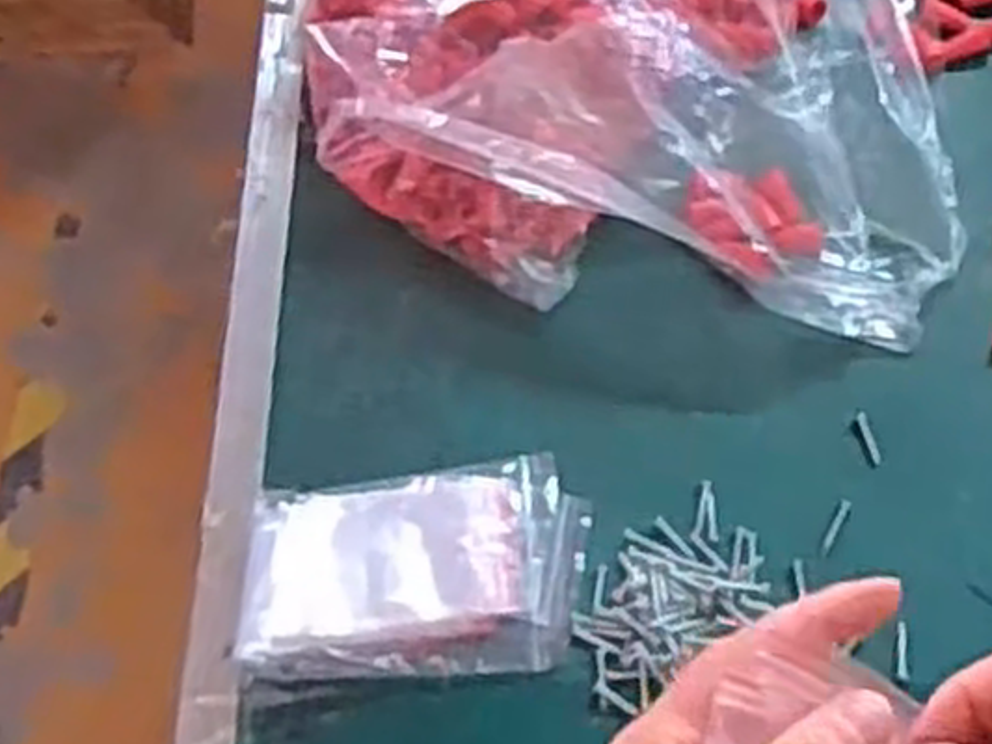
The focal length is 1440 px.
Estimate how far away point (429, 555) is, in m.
0.514
